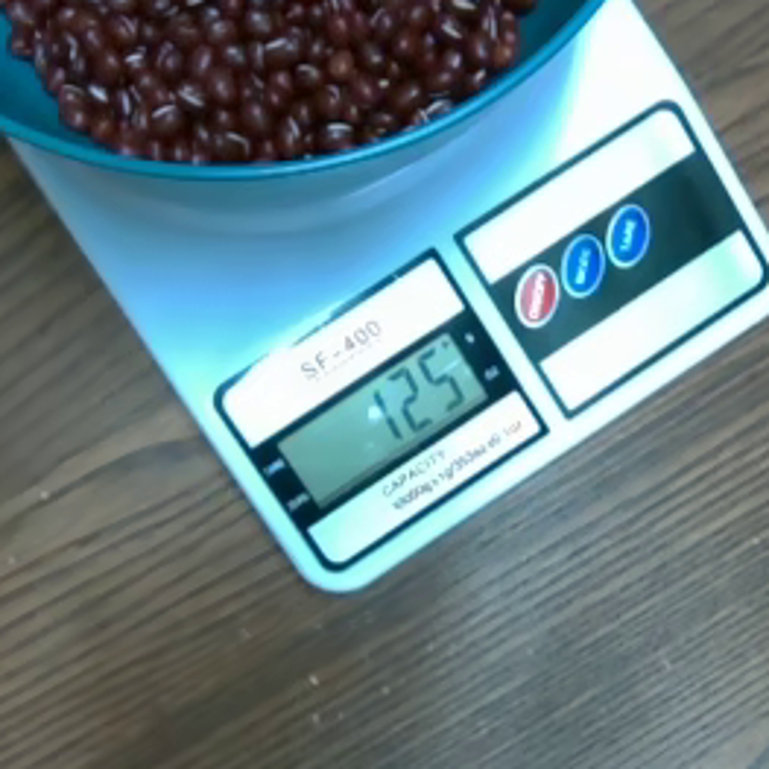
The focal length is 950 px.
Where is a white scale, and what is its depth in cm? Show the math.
Position in the image: (404, 334)
Opposite edges: (171, 378), (662, 50)
Span in the image = √((662 - 171)² + (378 - 50)²) = 590 px
Actual span ≈ 15.2 cm
Distance from the camera = focal length × actual span / span in the image = 950 × 15.2 / 590 = 24.5 cm
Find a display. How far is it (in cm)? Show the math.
Position in the image: (404, 407)
Opposite edges: (300, 475), (468, 363)
Span in the image = √((468 - 300)² + (475 - 363)²) = 202 px
Actual span ≈ 5.2 cm
Distance from the camera = focal length × actual span / span in the image = 950 × 5.2 / 202 = 24.5 cm
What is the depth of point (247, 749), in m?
0.261
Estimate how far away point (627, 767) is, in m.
0.268
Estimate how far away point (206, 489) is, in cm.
26.1
